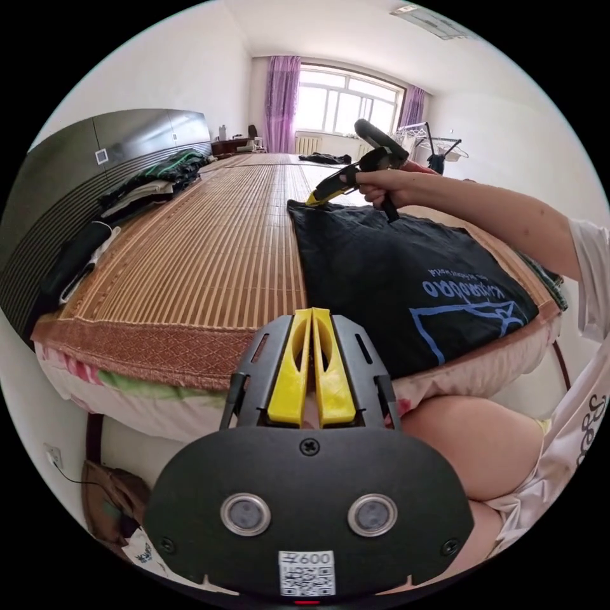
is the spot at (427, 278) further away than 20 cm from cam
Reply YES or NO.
YES.
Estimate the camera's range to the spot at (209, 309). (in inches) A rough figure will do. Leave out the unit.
10
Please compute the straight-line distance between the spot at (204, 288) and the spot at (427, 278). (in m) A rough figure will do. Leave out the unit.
0.42
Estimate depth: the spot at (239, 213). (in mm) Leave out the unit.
462
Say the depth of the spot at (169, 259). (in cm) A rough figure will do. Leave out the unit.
31
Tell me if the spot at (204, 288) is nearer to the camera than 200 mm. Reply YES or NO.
NO.
